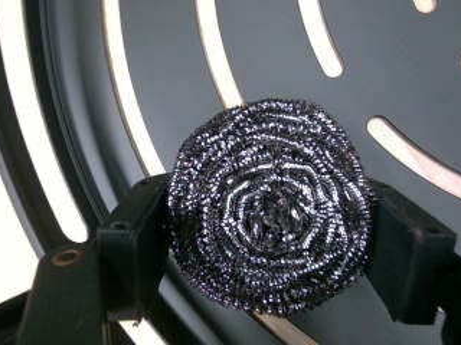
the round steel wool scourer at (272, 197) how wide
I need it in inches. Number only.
1.8

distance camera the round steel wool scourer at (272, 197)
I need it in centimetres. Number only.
6.7

